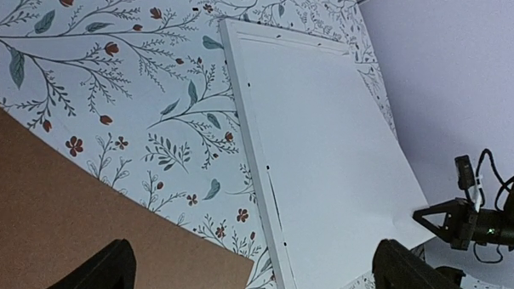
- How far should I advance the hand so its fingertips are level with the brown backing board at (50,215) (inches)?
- approx. 2.8in
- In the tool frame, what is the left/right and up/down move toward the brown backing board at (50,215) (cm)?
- left by 16.9cm, down by 7.1cm
